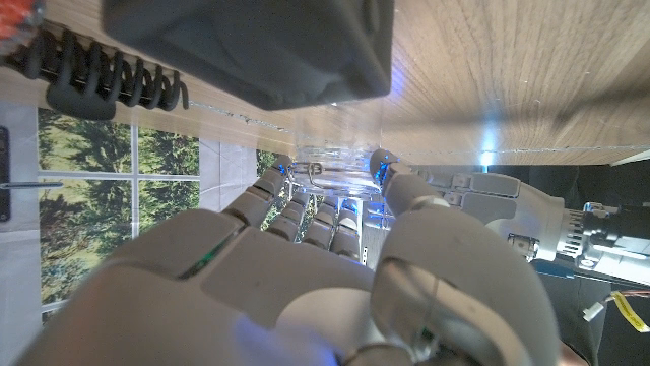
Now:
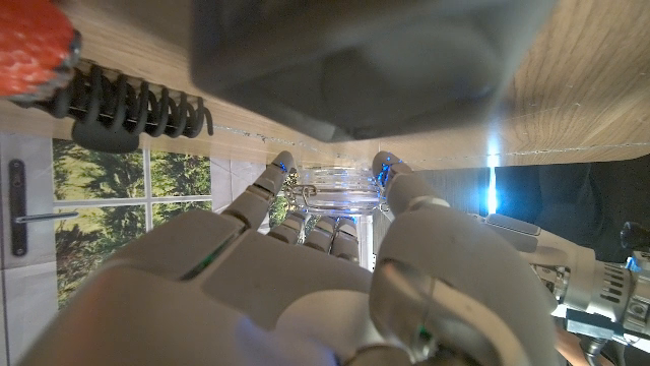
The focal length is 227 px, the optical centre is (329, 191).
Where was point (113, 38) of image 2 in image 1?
[80, 3]
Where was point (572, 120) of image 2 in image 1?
[538, 118]
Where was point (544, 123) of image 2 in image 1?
[513, 120]
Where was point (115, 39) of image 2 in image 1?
[83, 4]
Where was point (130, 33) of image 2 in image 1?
out of view
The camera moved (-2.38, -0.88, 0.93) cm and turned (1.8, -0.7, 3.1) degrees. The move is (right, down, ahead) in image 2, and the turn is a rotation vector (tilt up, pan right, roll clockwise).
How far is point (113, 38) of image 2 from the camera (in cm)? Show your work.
Match in image 1: (80, 3)
Lens distortion: small, but non-square pixels can throw off triangulation
Estimated depth ≈ 10.9 cm
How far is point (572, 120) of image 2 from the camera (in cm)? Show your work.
Match in image 1: (538, 118)
Lens distortion: small
With the camera's turn undone = (538, 118) rotated by (-1.8, 0.7, -3.1) degrees = (537, 114)
Disparity in x = 537 − 572 = -35 px
Pixels from centre = 537 − 329 = 208 px
Depth = (focal length × move right − pixels from centre × move ahead) ÷ disparity = (227 × (-2.38) − 208 × 0.93) ÷ (-35) = (-540.26 − 193.44) ÷ (-35) = -733.7 ÷ (-35) = 21.0 cm
